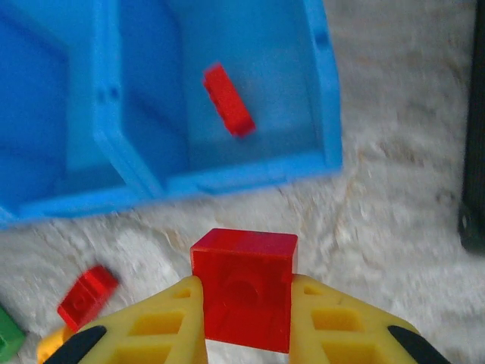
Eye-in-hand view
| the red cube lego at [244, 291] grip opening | 0.026 m |
